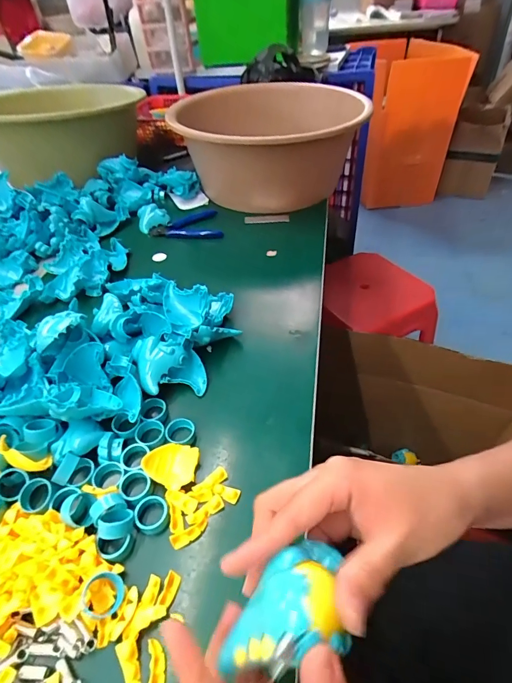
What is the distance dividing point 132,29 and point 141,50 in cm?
5.7

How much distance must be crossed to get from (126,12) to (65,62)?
211 millimetres

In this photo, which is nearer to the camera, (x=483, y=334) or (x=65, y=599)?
(x=65, y=599)

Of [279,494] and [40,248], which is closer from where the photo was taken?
[279,494]

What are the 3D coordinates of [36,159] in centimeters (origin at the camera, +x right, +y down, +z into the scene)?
(-40.1, -33.2, 68.9)

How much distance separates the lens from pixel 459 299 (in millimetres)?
1792

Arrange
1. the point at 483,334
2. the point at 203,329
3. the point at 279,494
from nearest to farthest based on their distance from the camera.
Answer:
the point at 279,494 → the point at 203,329 → the point at 483,334

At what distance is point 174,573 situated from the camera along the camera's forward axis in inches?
10.49

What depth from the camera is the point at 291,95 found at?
0.76m

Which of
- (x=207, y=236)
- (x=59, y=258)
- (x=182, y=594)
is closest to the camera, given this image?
(x=182, y=594)

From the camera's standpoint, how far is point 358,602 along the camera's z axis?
166mm

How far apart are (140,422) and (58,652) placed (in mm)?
166

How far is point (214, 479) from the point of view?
0.31 m

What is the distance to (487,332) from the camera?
5.533ft

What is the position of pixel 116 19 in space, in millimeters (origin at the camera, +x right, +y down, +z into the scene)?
(-395, -910, 1062)

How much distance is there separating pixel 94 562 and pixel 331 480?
0.18 metres

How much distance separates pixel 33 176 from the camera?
0.71 meters

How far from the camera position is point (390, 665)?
0.30 meters

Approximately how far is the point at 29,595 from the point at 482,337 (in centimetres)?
183.5

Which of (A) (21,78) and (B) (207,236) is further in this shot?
(A) (21,78)

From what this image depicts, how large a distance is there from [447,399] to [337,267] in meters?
0.44

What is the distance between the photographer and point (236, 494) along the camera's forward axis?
307 millimetres

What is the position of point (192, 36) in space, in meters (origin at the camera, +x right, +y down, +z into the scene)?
(-0.168, -0.809, 1.000)
